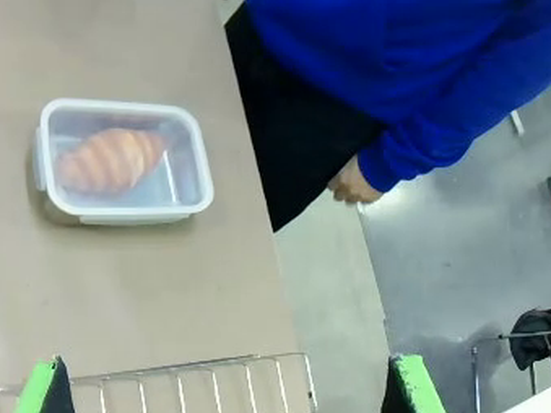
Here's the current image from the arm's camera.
How far off is the spot at [425, 116] from the spot at [340, 75]?
(A) 8 centimetres (B) 12 centimetres
B

Find how much deeper the spot at [418, 352] is than the spot at [340, 75] in this image.
(A) 212 centimetres (B) 140 centimetres (C) 320 centimetres
B

If you measured straight from the spot at [108, 60] to the spot at [26, 95] with a ruler, what would you get?
(A) 12 centimetres (B) 40 centimetres (C) 71 centimetres (D) 22 centimetres
A

Work out how far the spot at [425, 116] is from the camera's viewpoint.
(A) 48 centimetres (B) 73 centimetres
B

depth from camera for the spot at [108, 60]
(A) 137 centimetres (B) 264 centimetres (C) 71 centimetres
C

Is the spot at [386, 7] less than 50 centimetres from the camera?
(A) Yes (B) No
B

How far is the spot at [26, 95] from where the picture was taken?
(A) 24 centimetres (B) 101 centimetres (C) 63 centimetres (D) 39 centimetres
C

